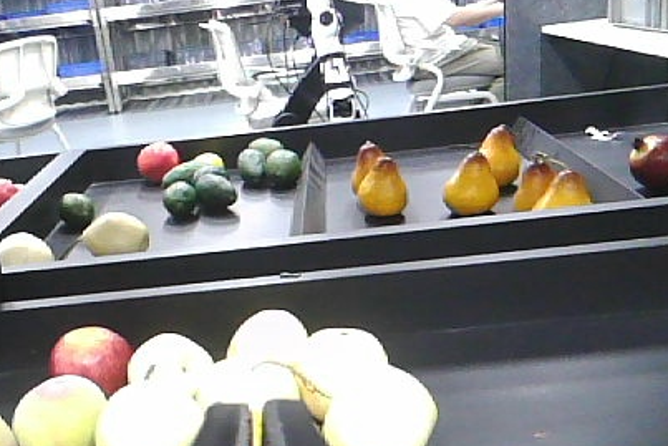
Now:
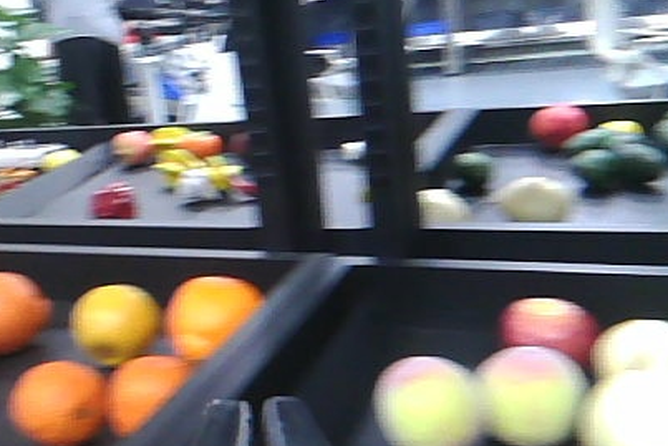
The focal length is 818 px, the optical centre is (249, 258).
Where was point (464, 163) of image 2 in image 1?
[66, 203]
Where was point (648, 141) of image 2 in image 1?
[226, 170]
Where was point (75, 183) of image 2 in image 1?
out of view
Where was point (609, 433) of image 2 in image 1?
out of view
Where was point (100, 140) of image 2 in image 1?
out of view
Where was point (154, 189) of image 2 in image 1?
out of view
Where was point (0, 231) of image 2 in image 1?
out of view
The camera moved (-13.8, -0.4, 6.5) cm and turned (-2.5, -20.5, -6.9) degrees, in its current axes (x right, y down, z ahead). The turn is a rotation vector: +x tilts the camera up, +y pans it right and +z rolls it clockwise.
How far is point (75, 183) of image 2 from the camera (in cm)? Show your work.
In image 1: out of view, so can't triangulate
Estimated depth ≈ 168.0 cm
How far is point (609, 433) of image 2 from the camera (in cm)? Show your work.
In image 1: out of view, so can't triangulate
Estimated depth ≈ 55.3 cm
